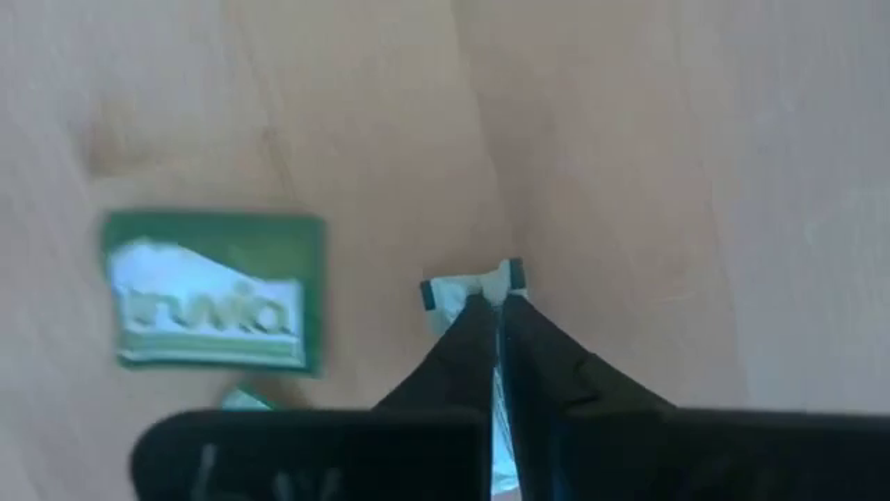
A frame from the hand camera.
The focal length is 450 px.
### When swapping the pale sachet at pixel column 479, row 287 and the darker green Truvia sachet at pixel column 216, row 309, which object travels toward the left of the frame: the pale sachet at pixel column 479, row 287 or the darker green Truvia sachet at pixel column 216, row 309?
the pale sachet

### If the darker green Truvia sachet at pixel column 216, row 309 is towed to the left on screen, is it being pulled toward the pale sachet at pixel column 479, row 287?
no

